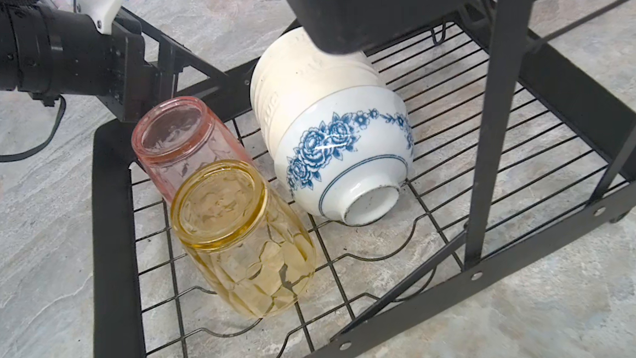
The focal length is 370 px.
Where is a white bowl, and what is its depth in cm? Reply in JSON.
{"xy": [344, 151], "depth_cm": 25.8}
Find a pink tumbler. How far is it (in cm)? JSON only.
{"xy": [179, 135], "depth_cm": 27.3}
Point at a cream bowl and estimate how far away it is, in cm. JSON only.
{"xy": [305, 77], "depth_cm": 27.1}
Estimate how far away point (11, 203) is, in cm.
44.3
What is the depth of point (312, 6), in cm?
8.8
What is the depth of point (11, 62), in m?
0.24
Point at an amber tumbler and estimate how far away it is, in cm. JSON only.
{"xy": [236, 236], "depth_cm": 22.6}
